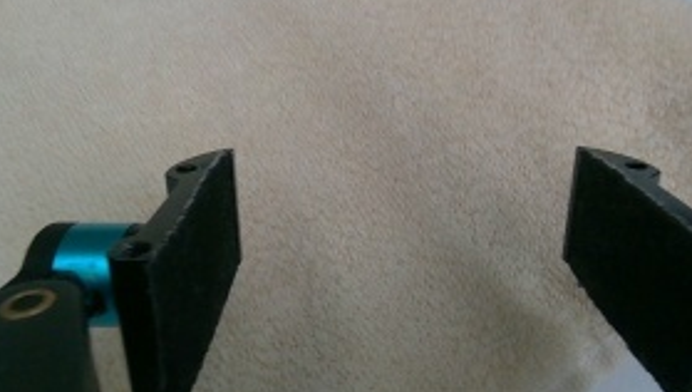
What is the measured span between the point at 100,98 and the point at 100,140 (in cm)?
1.5

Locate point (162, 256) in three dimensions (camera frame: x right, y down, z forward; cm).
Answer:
(-2.2, 0.7, 6.6)

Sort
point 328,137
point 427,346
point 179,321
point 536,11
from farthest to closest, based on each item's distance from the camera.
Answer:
point 536,11, point 328,137, point 427,346, point 179,321

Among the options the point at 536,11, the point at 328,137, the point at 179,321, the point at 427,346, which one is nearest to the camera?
the point at 179,321

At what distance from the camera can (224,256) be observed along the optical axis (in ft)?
0.285

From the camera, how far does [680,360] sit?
6.9 centimetres

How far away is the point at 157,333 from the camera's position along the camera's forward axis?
65 millimetres

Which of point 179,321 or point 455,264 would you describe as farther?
point 455,264

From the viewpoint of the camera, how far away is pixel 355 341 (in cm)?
9.8

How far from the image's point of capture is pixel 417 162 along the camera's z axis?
0.383ft

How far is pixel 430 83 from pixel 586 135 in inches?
1.48

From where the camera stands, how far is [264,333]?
0.099m

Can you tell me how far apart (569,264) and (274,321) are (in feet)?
0.174

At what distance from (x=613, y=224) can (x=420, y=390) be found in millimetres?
43

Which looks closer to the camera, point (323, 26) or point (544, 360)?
point (544, 360)

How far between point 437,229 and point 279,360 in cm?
3.9

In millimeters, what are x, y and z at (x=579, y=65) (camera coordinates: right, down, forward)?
(56, -31, 127)

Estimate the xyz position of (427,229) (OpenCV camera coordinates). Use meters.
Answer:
(0.016, 0.007, 0.107)

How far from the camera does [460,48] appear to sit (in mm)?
137

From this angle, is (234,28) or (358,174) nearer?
(358,174)

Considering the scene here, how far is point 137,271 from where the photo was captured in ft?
0.209

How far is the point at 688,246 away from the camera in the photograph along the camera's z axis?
0.067m

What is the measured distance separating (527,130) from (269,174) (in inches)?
2.30
